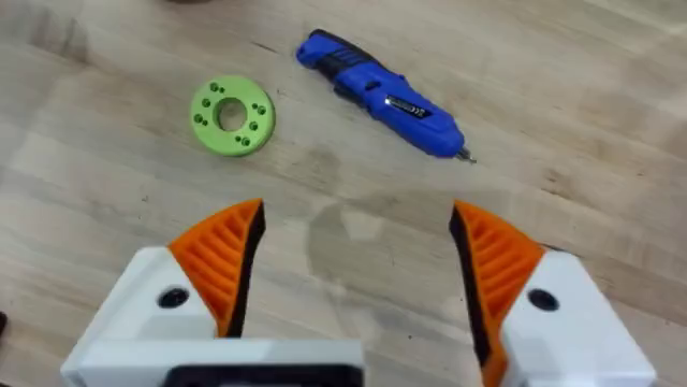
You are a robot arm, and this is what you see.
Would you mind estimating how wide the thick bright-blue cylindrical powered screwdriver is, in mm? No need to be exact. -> 52 mm.
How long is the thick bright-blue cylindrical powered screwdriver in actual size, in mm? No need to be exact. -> 218 mm.
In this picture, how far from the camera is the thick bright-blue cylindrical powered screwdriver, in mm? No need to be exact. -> 407 mm.
